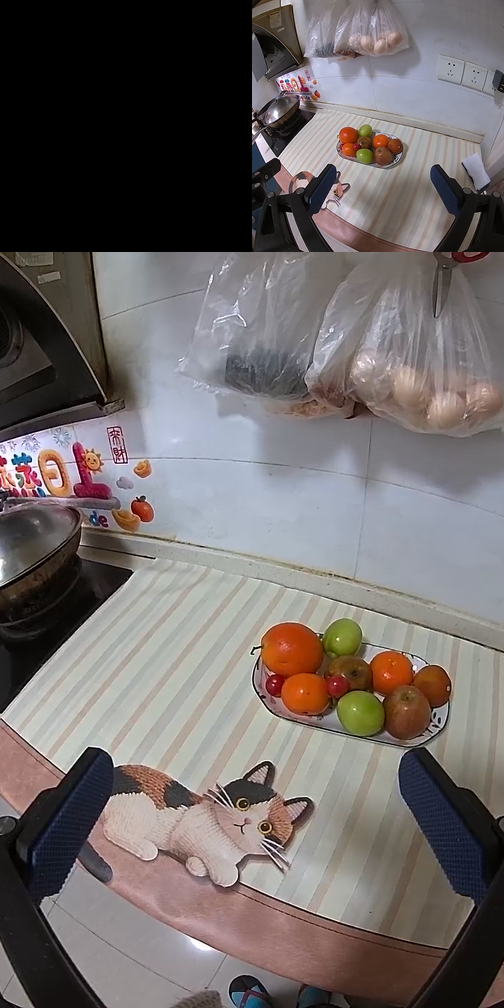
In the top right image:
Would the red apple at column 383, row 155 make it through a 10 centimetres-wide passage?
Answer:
yes
